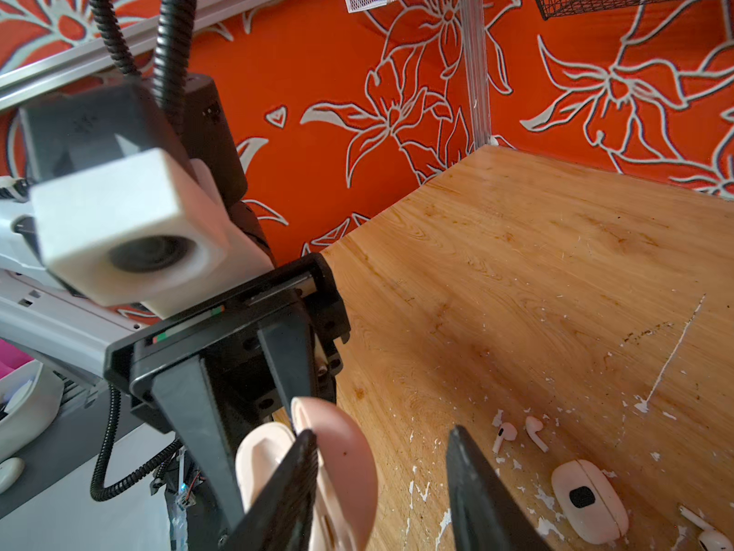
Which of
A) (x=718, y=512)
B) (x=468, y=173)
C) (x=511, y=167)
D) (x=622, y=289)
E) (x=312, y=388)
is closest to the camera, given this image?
(x=312, y=388)

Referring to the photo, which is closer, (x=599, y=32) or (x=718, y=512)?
(x=718, y=512)

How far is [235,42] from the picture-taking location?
0.519 meters

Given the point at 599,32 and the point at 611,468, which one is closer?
the point at 611,468

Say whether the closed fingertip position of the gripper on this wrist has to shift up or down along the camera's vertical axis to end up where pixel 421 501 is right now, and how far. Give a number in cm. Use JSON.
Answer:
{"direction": "down", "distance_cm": 16.5}

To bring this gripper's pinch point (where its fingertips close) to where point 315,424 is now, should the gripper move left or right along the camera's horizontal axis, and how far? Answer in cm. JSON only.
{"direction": "left", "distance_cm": 2.3}

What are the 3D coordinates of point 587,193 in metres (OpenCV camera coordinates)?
(0.416, -0.143, 0.552)

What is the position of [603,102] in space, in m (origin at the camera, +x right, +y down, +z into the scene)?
(0.445, -0.302, 0.544)

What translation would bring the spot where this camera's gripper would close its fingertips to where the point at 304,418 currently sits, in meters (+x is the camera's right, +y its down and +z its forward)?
(-0.027, -0.003, 0.012)

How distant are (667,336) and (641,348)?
0.033m

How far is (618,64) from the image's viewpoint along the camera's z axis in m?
0.496

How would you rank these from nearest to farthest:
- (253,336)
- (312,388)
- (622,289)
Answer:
(312,388)
(253,336)
(622,289)

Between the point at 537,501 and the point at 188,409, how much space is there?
315 millimetres

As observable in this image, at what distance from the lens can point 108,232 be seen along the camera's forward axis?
0.077 meters

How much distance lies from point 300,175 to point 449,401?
20.14 inches

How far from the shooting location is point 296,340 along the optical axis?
142 mm

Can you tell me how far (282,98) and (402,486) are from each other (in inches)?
24.16

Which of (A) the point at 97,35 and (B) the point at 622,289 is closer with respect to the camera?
(B) the point at 622,289

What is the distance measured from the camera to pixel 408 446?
14.00 inches

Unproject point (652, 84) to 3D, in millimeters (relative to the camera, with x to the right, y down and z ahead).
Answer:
(468, -290, 469)

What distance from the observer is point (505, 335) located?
408mm

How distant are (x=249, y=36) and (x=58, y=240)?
23.40 inches

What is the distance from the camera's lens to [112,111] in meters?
0.087

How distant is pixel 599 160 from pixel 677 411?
0.495m

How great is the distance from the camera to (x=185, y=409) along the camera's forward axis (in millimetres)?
128

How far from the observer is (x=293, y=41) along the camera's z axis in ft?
1.827

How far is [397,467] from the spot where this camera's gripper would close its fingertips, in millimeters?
290
